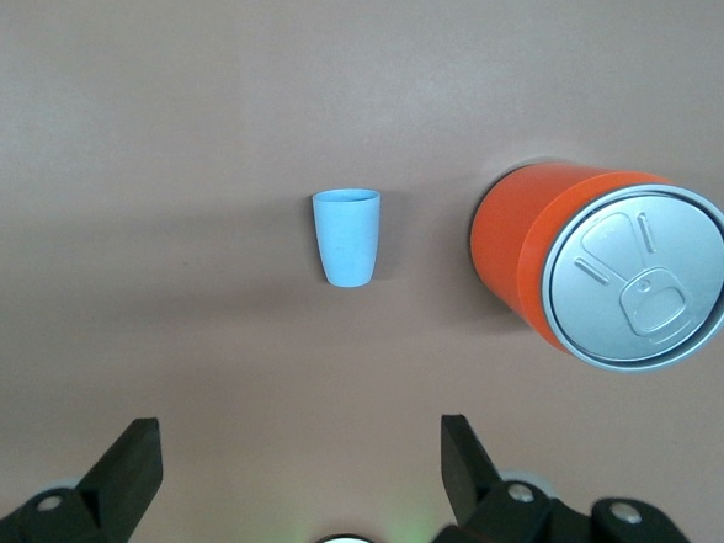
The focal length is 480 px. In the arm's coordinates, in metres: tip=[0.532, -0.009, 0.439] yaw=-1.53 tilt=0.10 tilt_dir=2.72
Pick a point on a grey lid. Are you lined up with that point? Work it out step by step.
Grey lid: at (634, 266)
Where the gripper would land: (335, 232)
Error right in the picture ≈ 0.253 m
Error up in the picture ≈ -0.006 m
Picture right, in the arm's axes = (cos(yaw), sin(yaw)) = (cos(-1.53), sin(-1.53)) = (0.041, -0.999)
Picture up, in the arm's axes = (-sin(yaw), cos(yaw)) = (0.999, 0.041)
Move = error right * picture right + error up * picture up = 0.253 * (0.041, -0.999) + (-0.006) * (0.999, 0.041) = (0.004, -0.253) m
Target = tip + move = (0.532, -0.009) + (0.004, -0.253) = (0.536, -0.262) m
Length of the move = sqrt(0.004^2 + (-0.253)^2) = 0.253 m
Lined up (within 0.02 m)? 0.253 >= 0.02, so no
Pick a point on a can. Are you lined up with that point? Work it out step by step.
Can: at (605, 256)
Where the gripper would land: (335, 232)
Error right in the picture ≈ 0.227 m
Error up in the picture ≈ 0.002 m
Picture right, in the arm's axes = (cos(yaw), sin(yaw)) = (cos(-1.53), sin(-1.53)) = (0.041, -0.999)
Picture up, in the arm's axes = (-sin(yaw), cos(yaw)) = (0.999, 0.041)
Move = error right * picture right + error up * picture up = 0.227 * (0.041, -0.999) + 0.002 * (0.999, 0.041) = (0.011, -0.227) m
Target = tip + move = (0.532, -0.009) + (0.011, -0.227) = (0.543, -0.236) m
Length of the move = sqrt(0.011^2 + (-0.227)^2) = 0.227 m
Lined up (within 0.02 m)? 0.227 >= 0.02, so no
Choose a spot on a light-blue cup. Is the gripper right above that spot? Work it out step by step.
Light-blue cup: at (345, 211)
Where the gripper would land: (335, 232)
Error right in the picture ≈ 0.011 m
Error up in the picture ≈ 0.025 m
Picture right, in the arm's axes = (cos(yaw), sin(yaw)) = (cos(-1.53), sin(-1.53)) = (0.041, -0.999)
Picture up, in the arm's axes = (-sin(yaw), cos(yaw)) = (0.999, 0.041)
Move = error right * picture right + error up * picture up = 0.011 * (0.041, -0.999) + 0.025 * (0.999, 0.041) = (0.025, -0.010) m
Target = tip + move = (0.532, -0.009) + (0.025, -0.010) = (0.557, -0.019) m
Length of the move = sqrt(0.025^2 + (-0.010)^2) = 0.027 m
Lined up (within 0.02 m)? 0.027 >= 0.02, so no
